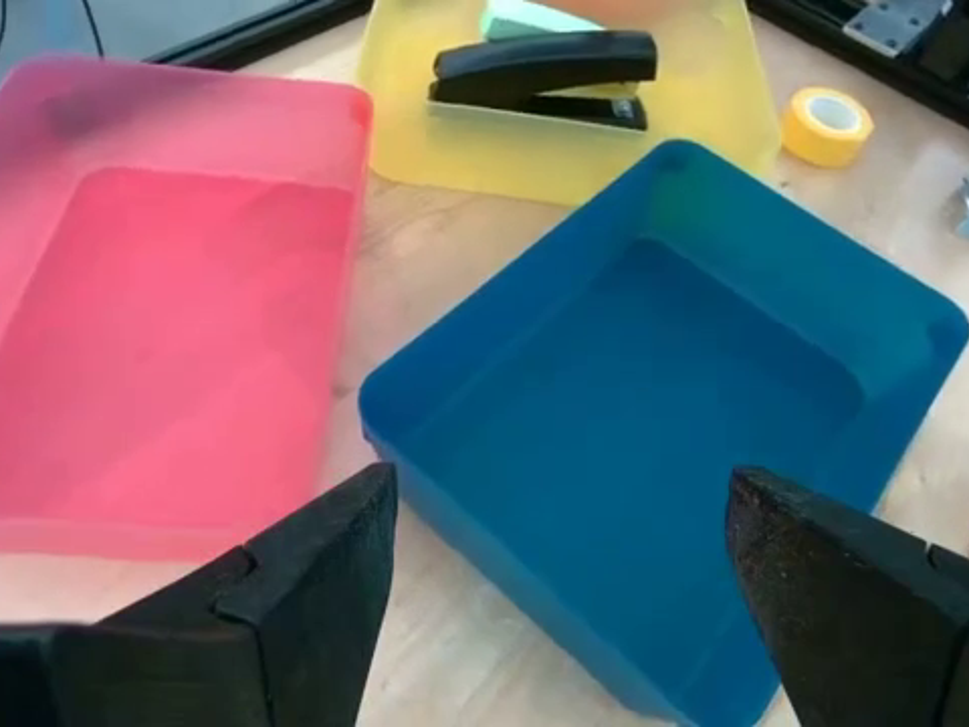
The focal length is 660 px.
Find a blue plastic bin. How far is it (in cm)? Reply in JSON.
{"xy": [695, 342], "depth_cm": 37.9}
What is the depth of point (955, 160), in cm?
51.3
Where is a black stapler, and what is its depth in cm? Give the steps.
Position in the image: (501, 73)
Edges: (441, 52), (639, 81)
Size in pixels = √((639 − 441)² + (81 − 52)²) = 200 px
Physical size ≈ 13.3 cm
Depth = focal length × physical size / size in pixels = 660 × 13.3 / 200 = 43.9 cm
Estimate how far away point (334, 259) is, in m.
0.378
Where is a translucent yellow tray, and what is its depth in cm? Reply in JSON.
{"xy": [497, 152], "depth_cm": 39.2}
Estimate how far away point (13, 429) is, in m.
0.301
